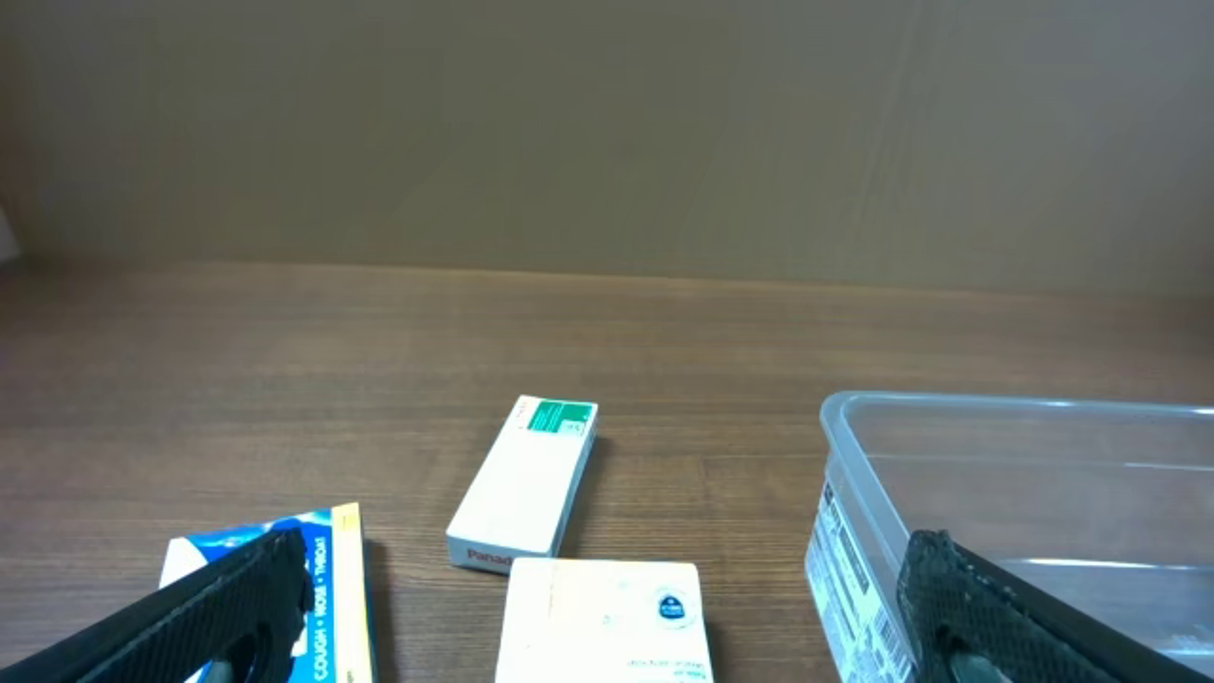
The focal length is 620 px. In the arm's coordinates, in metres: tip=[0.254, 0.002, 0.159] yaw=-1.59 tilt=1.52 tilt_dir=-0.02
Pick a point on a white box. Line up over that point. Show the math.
White box: at (513, 515)
Spot straight below the gripper: below the picture
Gap right in the picture ≈ -0.037 m
Gap up in the picture ≈ 0.154 m
Picture right, in the arm's axes = (cos(yaw), sin(yaw)) = (cos(-1.59), sin(-1.59)) = (-0.019, -1.000)
Picture up, in the arm's axes = (-sin(yaw), cos(yaw)) = (1.000, -0.019)
Move = gap right · picture right + gap up · picture up = -0.037 · (-0.019, -1.000) + 0.154 · (1.000, -0.019) = (0.155, 0.034) m
Target = tip + move = (0.254, 0.002) + (0.155, 0.034) = (0.409, 0.036) m
Distance to move = √(0.155² + 0.034²) = 0.159 m
Lined up before moving (within 0.02 m)? 0.159 ≥ 0.02, so no
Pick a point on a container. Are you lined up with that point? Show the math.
Container: at (1065, 484)
Spot straight below the gripper: below the picture
Gap right in the picture ≈ 0.230 m
Gap up in the picture ≈ 0.158 m
Picture right, in the arm's axes = (cos(yaw), sin(yaw)) = (cos(-1.59), sin(-1.59)) = (-0.019, -1.000)
Picture up, in the arm's axes = (-sin(yaw), cos(yaw)) = (1.000, -0.019)
Move = gap right · picture right + gap up · picture up = 0.230 · (-0.019, -1.000) + 0.158 · (1.000, -0.019) = (0.154, -0.233) m
Target = tip + move = (0.254, 0.002) + (0.154, -0.233) = (0.408, -0.231) m
Distance to move = √(0.154² + (-0.233)²) = 0.279 m
Lined up (within 0.02 m)? 0.279 ≥ 0.02, so no
